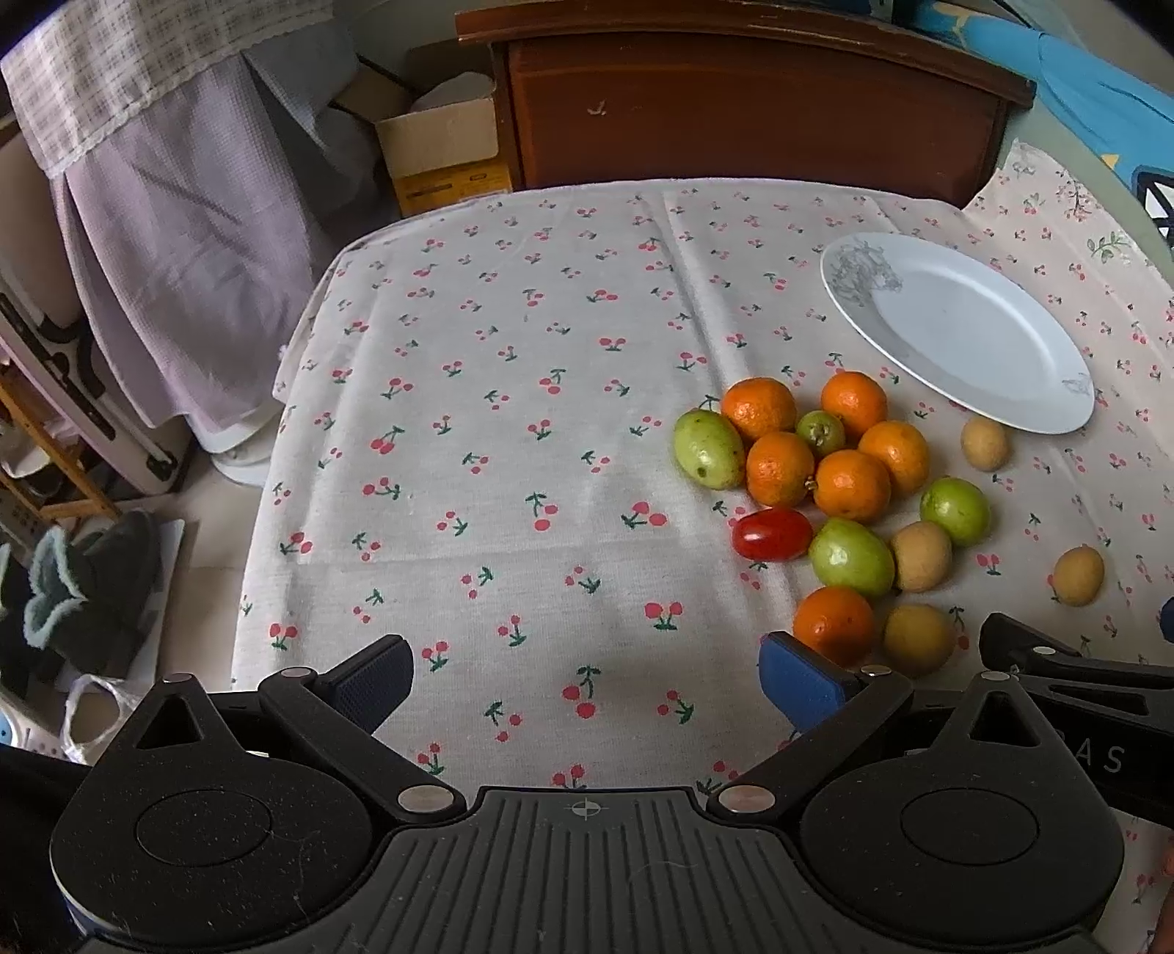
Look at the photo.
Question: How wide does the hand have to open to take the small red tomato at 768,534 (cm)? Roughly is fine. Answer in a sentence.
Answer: The small red tomato at 768,534 is roughly 2 centimeters across.

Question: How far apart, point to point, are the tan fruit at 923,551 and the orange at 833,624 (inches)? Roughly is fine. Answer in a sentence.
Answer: The Euclidean distance from the tan fruit at 923,551 to the orange at 833,624 measures 2 inches.

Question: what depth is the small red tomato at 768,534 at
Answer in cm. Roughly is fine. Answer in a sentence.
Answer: The small red tomato at 768,534 sits 20 centimeters from the camera.

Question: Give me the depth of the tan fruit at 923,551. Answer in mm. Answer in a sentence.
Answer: Seen from the camera, the tan fruit at 923,551 lies at a depth of 182 millimeters.

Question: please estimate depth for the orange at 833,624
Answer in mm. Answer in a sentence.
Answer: The orange at 833,624 sits 169 millimeters from the camera.

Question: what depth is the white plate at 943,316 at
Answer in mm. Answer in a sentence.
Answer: The range from the camera to the white plate at 943,316 is 287 millimeters.

